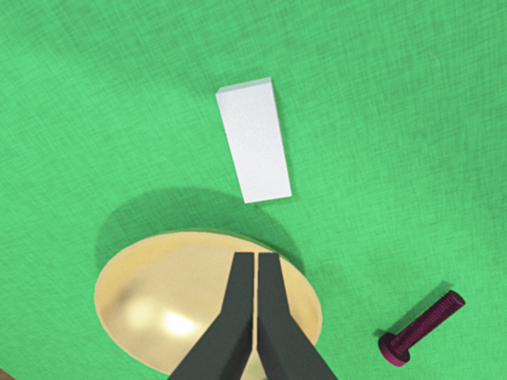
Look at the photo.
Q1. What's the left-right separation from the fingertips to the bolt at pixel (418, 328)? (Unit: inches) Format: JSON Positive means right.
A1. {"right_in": 5.9}

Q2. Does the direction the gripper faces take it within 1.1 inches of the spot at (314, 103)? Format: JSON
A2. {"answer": false}

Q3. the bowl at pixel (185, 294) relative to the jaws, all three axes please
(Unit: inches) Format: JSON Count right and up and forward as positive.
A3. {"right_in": -2.8, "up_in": -6.3, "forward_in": 5.0}

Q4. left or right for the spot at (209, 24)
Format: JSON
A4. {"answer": "left"}

